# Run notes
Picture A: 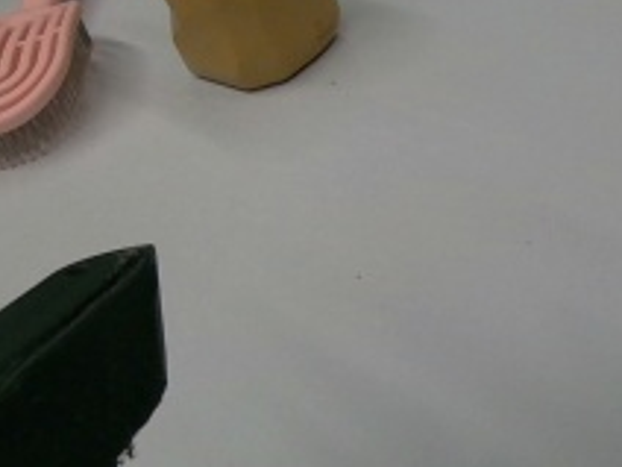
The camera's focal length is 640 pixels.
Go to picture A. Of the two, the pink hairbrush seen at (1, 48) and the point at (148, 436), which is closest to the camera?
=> Between the pink hairbrush seen at (1, 48) and the point at (148, 436), the one closer to the camera is the point at (148, 436).
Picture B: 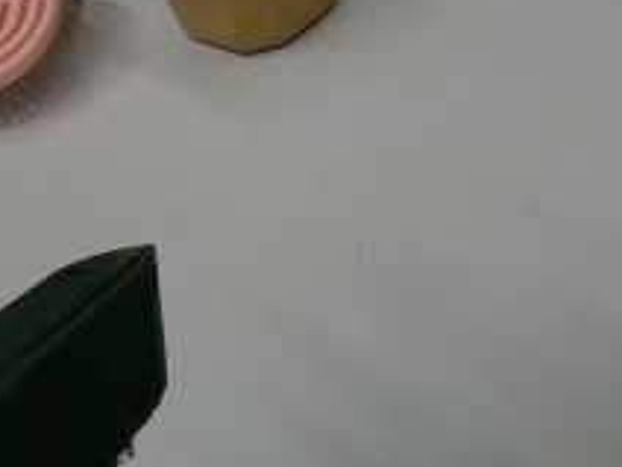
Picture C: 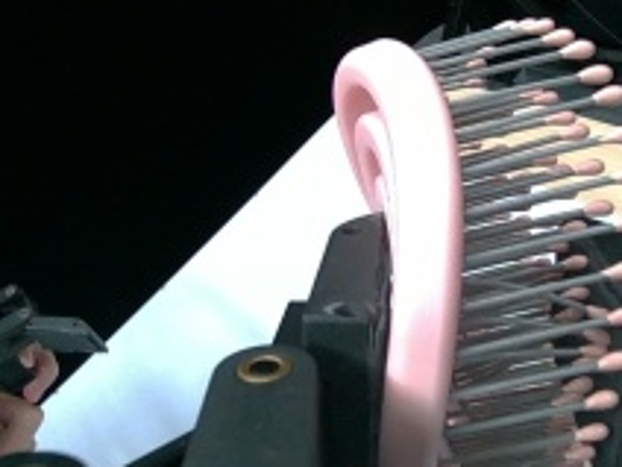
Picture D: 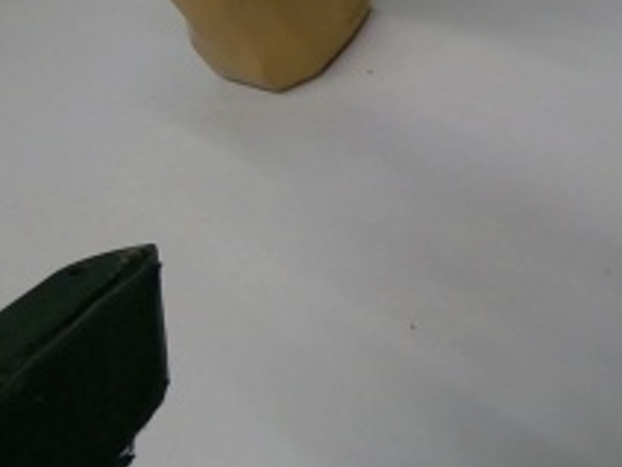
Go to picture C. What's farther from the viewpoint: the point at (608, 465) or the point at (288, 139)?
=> Of the point at (608, 465) and the point at (288, 139), the more remote from the camera is the point at (288, 139).
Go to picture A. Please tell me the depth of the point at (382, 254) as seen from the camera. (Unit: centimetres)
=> From the lens, the point at (382, 254) is about 22.8 centimetres away.
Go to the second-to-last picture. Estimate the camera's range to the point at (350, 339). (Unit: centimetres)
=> The depth of the point at (350, 339) is 7.6 centimetres.
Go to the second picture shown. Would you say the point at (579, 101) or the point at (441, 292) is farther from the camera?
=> Of the point at (579, 101) and the point at (441, 292), the camera is farther from the point at (579, 101).
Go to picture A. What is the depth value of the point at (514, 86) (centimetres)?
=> The point at (514, 86) appears at a camera distance of 28.0 centimetres.
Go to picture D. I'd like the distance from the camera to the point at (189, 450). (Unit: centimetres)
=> Measured from the camera, the point at (189, 450) is 20.3 centimetres away.
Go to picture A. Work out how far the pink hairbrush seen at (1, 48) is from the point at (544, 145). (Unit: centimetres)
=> Measured point to point, the pink hairbrush seen at (1, 48) and the point at (544, 145) are 27.0 centimetres apart.
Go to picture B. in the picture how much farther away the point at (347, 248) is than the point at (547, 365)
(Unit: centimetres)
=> The range offset of the point at (347, 248) beyond the point at (547, 365) is 4.6 centimetres.
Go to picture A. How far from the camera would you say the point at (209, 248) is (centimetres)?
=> The distance between the lens and the point at (209, 248) is 25.2 centimetres.
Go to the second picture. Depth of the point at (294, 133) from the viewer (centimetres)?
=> The point at (294, 133) sits 26.5 centimetres from the camera.
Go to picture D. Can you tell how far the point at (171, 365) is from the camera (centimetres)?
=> The estimated depth of the point at (171, 365) from the camera is 22.5 centimetres.
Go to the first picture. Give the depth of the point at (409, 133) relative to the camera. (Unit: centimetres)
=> In camera coordinates, the point at (409, 133) has a depth of 27.3 centimetres.
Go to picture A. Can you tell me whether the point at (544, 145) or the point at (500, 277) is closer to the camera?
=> Comparing the point at (544, 145) with the point at (500, 277), the nearer to the camera is the point at (500, 277).
